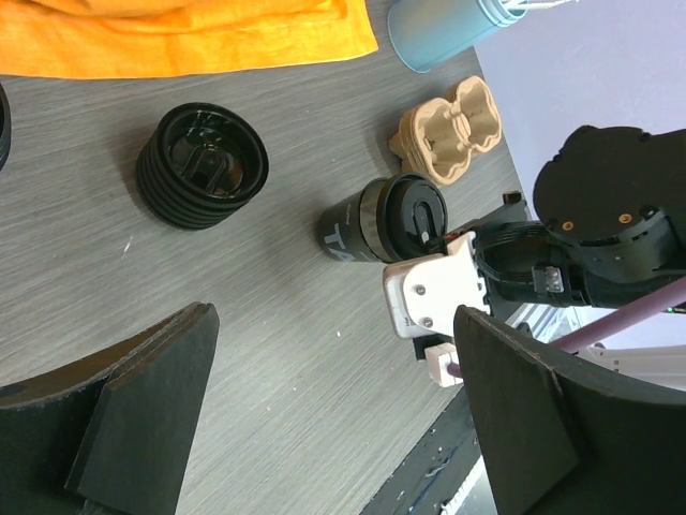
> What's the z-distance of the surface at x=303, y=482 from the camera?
Approx. 43.6 cm
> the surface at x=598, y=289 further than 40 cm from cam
No
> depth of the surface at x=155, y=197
Approx. 33.9 cm
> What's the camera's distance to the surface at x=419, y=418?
Approx. 55.5 cm
